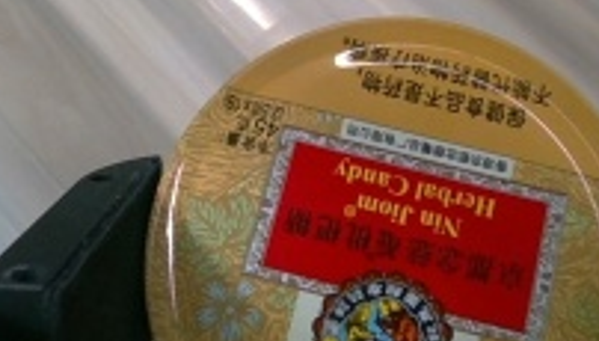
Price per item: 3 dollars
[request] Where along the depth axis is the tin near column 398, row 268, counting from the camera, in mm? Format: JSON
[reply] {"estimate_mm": 75}
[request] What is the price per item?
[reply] The price is 3 dollars per item.
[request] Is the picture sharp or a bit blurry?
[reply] It is a bit blurry, with soft edges on the smaller print.
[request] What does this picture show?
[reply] A round gold Nin Jiom Herbal Candy tin is seen upside down on a pale, streaked surface, with a black gripper part at the left.
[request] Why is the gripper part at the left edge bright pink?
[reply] It isn't pink; it's black.
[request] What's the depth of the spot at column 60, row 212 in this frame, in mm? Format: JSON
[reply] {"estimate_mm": 78}
